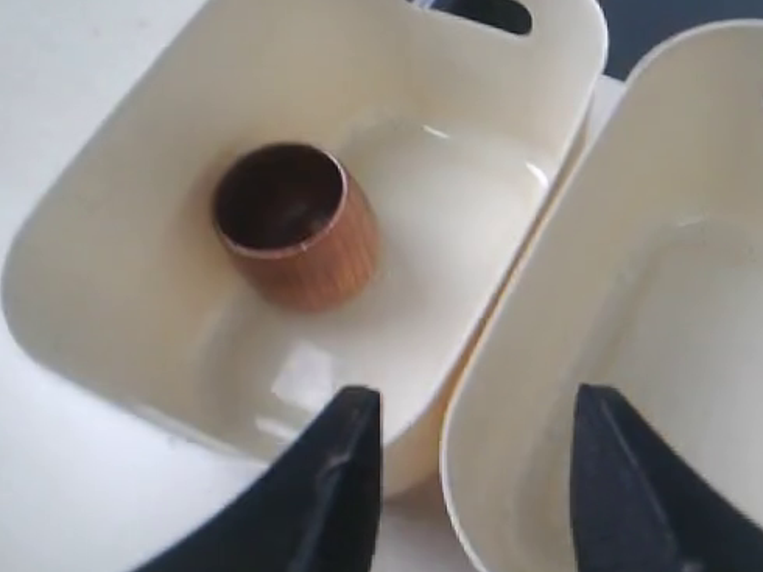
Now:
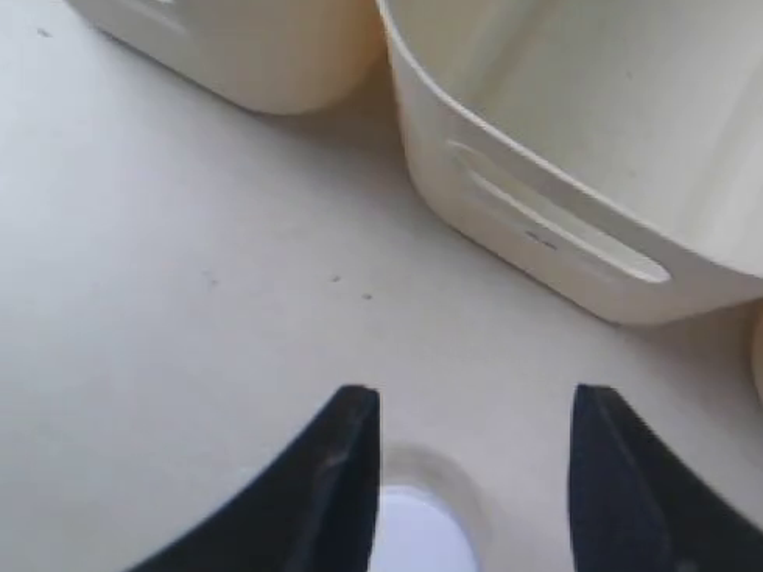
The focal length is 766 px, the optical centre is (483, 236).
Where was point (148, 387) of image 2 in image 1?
out of view
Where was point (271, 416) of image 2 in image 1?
out of view
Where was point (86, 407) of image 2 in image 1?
out of view
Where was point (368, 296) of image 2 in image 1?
out of view
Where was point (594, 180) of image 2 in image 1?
hidden
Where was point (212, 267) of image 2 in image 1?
out of view
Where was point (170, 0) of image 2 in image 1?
hidden
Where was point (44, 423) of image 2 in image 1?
out of view
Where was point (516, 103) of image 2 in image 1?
hidden
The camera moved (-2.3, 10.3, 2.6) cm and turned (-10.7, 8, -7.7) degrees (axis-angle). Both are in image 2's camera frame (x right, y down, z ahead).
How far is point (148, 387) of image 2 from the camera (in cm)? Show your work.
Same point in image 1: out of view, so can't triangulate
Depth by eye ~ 31.2 cm
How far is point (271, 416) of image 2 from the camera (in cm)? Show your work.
Same point in image 1: out of view, so can't triangulate
Depth by eye ~ 31.4 cm
